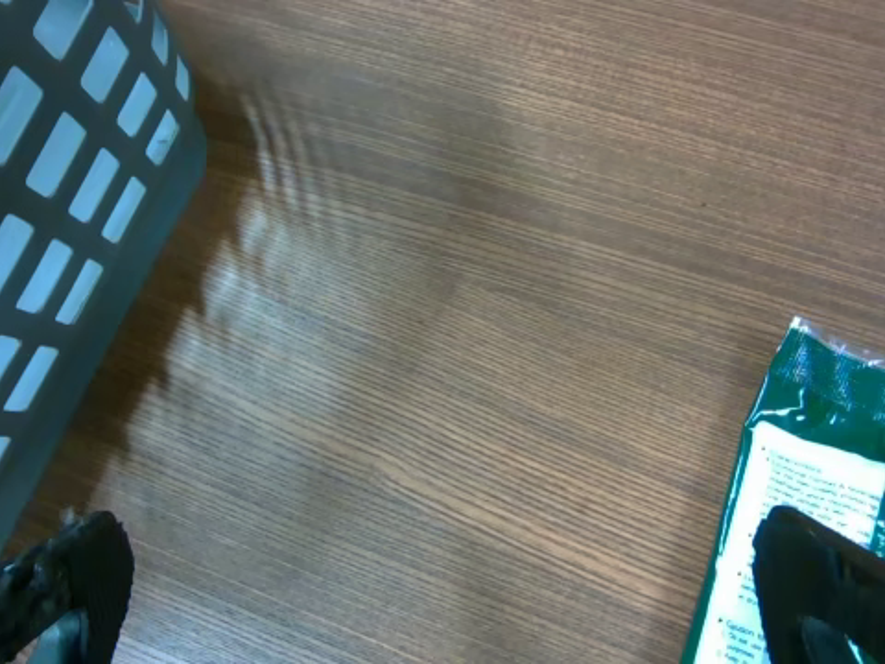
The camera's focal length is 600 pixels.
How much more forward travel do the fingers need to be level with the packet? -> Approximately 12.0 centimetres
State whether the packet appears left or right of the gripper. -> Right
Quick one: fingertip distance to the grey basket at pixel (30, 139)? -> Approximately 17.8 centimetres
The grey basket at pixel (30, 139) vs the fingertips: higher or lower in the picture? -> Higher
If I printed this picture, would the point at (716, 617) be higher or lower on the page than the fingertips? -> Lower
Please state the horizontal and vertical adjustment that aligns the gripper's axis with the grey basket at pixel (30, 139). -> Left 12.6 centimetres; up 4.6 centimetres
